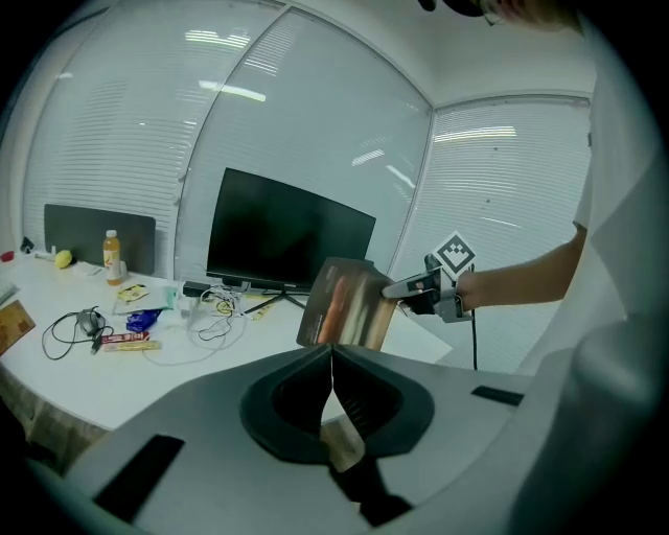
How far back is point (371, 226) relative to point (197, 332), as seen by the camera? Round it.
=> 34 cm
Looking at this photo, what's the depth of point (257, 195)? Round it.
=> 47 cm
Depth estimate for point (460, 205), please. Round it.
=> 76 cm
